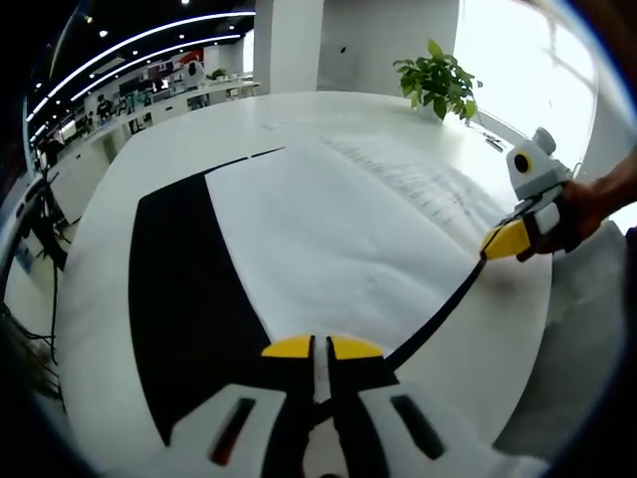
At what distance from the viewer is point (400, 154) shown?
1.044 ft

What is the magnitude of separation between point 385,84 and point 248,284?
9.871ft

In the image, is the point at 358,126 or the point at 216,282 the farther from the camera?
the point at 358,126

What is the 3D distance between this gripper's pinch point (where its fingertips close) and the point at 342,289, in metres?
0.041

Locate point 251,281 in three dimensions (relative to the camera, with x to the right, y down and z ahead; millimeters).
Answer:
(-52, 31, 148)

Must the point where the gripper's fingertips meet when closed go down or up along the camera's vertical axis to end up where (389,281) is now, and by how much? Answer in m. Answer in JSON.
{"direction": "up", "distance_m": 0.026}

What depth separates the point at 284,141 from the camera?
1.121 feet

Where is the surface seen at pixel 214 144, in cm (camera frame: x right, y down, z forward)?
(-20.5, -18.2, 33.9)

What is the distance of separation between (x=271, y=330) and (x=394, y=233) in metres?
0.134

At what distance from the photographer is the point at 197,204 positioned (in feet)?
0.689

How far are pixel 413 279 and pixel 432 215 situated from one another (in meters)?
0.093

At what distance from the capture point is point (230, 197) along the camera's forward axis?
218 mm

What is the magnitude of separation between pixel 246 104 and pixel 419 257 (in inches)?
31.96

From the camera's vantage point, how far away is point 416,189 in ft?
0.788

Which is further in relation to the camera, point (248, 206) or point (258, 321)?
point (248, 206)

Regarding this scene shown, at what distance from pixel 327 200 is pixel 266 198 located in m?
0.066

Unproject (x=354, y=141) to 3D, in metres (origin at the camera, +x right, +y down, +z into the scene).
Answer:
(0.059, -0.169, 0.335)

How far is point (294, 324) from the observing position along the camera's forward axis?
128mm

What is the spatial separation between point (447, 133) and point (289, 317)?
29.68 inches

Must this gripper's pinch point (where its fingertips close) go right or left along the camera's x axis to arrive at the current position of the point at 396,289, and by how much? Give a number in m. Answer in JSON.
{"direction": "right", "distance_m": 0.053}

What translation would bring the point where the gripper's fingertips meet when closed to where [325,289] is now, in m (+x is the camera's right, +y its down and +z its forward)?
(0.000, -0.023, 0.032)

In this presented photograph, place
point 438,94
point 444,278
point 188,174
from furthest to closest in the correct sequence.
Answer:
1. point 438,94
2. point 188,174
3. point 444,278

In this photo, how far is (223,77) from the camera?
141.95 inches

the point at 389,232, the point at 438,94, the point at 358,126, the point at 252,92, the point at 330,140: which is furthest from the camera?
the point at 252,92

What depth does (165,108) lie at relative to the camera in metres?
1.312

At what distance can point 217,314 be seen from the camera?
0.129 metres
